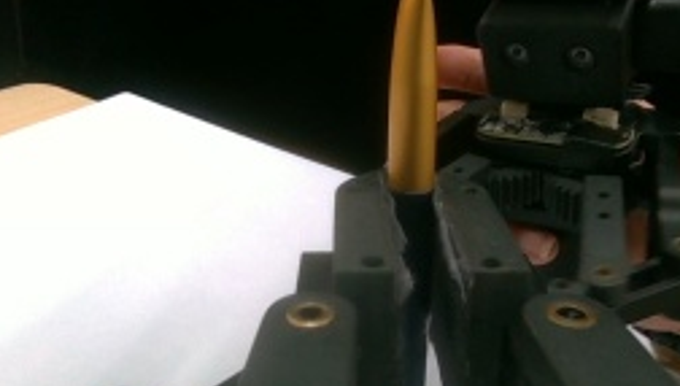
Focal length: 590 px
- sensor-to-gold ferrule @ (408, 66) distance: 9.9 centimetres
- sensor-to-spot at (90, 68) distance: 138.0 centimetres
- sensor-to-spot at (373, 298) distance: 7.4 centimetres
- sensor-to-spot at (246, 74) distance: 124.5 centimetres
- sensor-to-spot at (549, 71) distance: 19.2 centimetres
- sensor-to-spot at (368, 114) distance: 118.9 centimetres
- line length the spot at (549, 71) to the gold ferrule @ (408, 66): 11.2 centimetres
